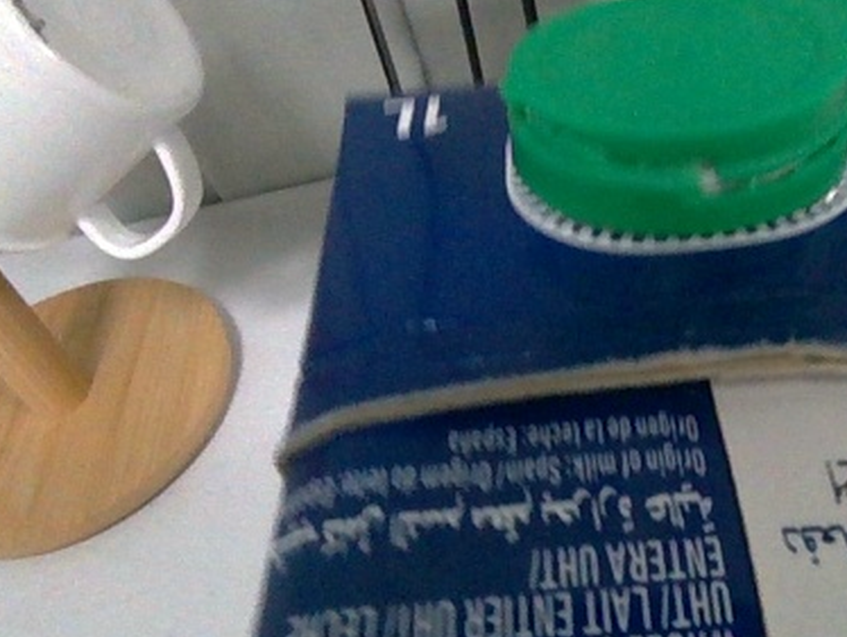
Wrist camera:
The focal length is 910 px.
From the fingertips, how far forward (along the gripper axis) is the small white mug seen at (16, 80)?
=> 0.139 m
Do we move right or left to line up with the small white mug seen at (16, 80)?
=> Left
